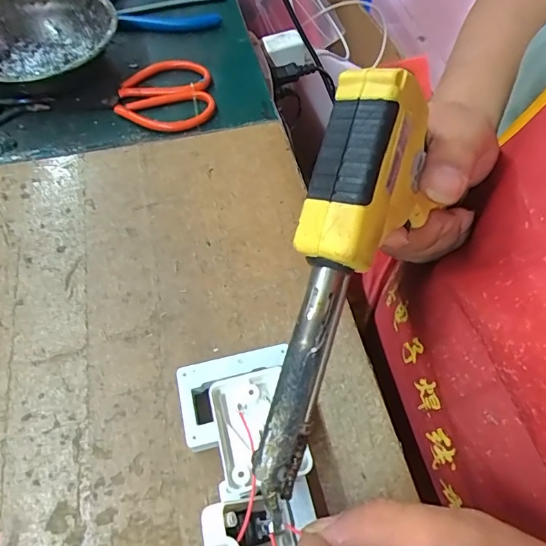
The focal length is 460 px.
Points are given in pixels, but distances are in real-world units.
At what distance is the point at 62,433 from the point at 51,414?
0.040 ft

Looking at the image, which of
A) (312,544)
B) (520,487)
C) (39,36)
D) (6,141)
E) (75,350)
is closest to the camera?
(312,544)

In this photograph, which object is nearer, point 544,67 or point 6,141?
point 544,67

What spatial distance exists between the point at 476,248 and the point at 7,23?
0.413m

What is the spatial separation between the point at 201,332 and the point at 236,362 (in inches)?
1.40

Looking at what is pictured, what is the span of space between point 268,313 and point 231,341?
0.089 ft

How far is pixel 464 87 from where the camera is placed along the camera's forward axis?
0.292 metres

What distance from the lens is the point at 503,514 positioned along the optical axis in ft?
0.713

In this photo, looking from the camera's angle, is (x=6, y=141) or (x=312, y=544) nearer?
(x=312, y=544)

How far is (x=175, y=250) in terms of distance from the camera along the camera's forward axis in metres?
0.291

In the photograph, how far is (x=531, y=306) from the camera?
0.183 metres

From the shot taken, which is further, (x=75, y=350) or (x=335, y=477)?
(x=75, y=350)

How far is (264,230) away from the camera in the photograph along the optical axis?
0.300 meters

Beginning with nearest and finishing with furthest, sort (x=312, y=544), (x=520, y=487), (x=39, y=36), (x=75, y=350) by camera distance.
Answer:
(x=312, y=544), (x=520, y=487), (x=75, y=350), (x=39, y=36)

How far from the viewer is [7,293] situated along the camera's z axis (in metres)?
0.271

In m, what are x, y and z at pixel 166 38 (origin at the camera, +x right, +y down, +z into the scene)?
(-0.098, -0.215, 0.403)

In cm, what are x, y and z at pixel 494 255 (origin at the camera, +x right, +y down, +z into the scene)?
(11.2, -0.9, 23.2)

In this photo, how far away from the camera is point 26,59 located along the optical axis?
1.157 feet

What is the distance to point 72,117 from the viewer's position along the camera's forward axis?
0.350m

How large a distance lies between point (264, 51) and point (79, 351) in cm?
39.4

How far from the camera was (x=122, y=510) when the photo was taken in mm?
220

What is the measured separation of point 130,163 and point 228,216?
0.088 meters

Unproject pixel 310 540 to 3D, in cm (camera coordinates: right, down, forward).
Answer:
(1.4, 9.7, 17.2)
